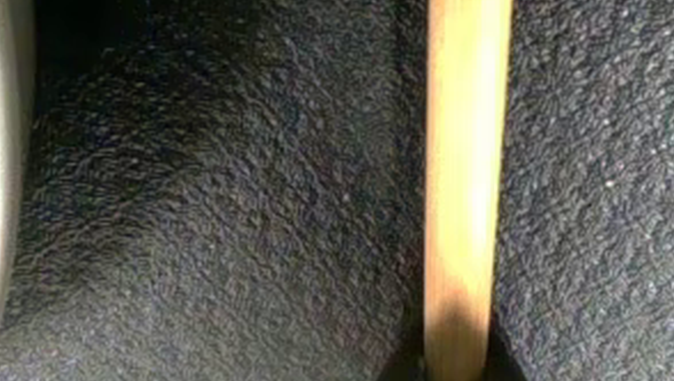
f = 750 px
distance from the surface at x=439, y=24 to the surface at x=507, y=113 is roughly fourteen millimetres
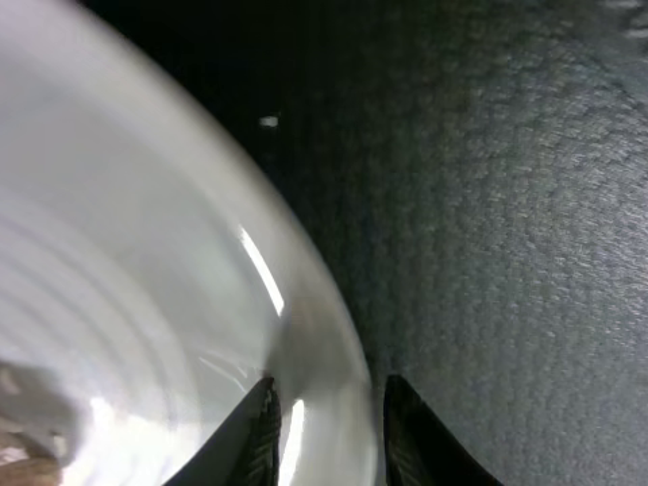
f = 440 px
distance from the surface at x=602, y=137 to the surface at x=509, y=216 is roughly twenty-two millimetres
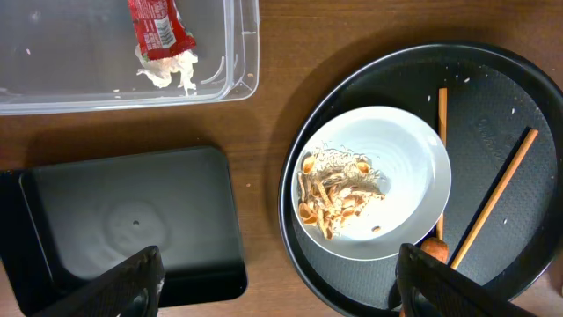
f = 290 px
distance from the surface at x=311, y=186 to the surface at x=252, y=37 is roughly one hundred seventy-nine millimetres
